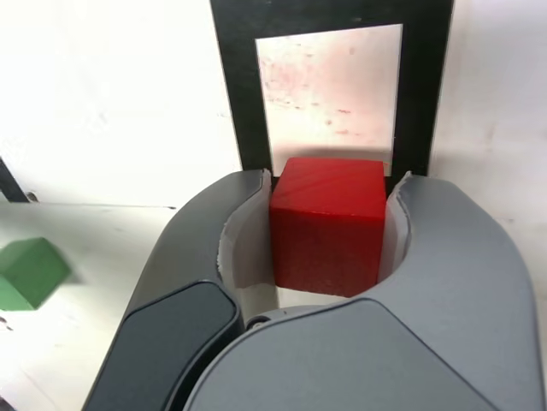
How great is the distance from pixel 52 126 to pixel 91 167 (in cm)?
3.2

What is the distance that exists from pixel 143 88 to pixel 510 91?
17.1cm

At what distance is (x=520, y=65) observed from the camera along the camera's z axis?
133 millimetres

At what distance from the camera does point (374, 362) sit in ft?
0.174

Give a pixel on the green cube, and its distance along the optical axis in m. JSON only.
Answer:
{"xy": [30, 272], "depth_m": 0.250}

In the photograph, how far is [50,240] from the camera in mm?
264

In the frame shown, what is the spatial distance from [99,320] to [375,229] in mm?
309

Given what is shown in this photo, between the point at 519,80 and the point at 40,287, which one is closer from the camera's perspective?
the point at 519,80

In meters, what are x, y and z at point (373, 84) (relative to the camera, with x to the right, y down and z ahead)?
(0.046, -0.054, 0.148)

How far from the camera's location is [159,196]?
213 millimetres

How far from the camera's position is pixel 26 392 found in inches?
18.95

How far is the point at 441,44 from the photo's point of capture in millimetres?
134

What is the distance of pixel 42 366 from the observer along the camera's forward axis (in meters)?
0.417

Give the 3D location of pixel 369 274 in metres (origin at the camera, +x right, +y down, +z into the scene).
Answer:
(0.035, 0.024, 0.119)

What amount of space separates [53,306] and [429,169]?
1.162 feet

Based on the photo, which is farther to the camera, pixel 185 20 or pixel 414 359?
pixel 185 20

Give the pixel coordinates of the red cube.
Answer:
[328,223]

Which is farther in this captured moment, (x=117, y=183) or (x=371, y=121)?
(x=117, y=183)

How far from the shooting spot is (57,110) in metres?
0.191
